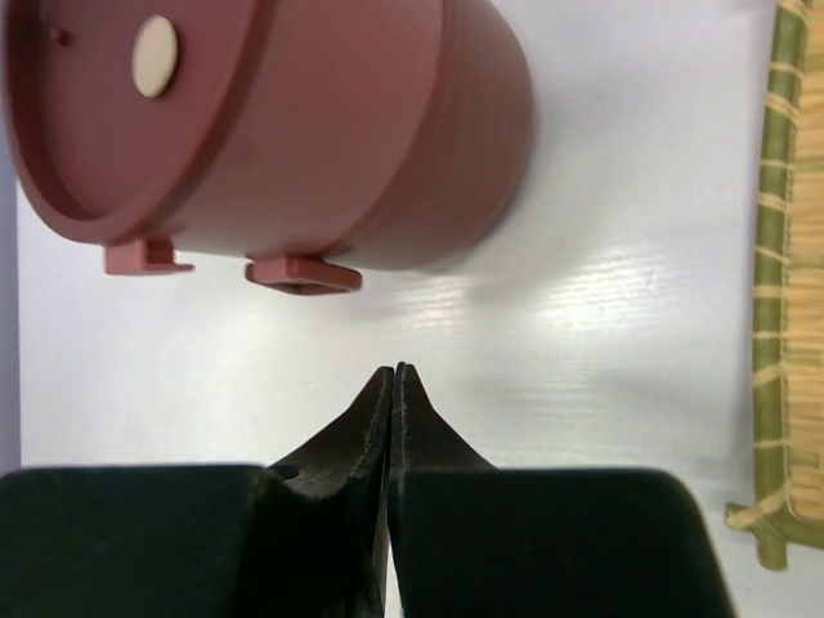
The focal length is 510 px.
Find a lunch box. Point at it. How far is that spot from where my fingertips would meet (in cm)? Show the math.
Where the fingertips would meet: at (396, 378), depth ≈ 14.9 cm
Lunch box: at (336, 129), depth ≈ 13.5 cm
Forward = object depth - fingertip depth = 13.5 - 14.9 = -1.4 cm
Right of the fingertips ≈ -1.5 cm
Down from the fingertips ≈ -6.8 cm
Straight-line distance = √(forward² + right² + down²) = √((-1.4)² + (-1.5)² + (-6.8)²) = 7.1 cm
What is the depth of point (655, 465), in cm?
21.0
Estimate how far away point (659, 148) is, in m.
0.212
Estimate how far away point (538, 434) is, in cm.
23.9
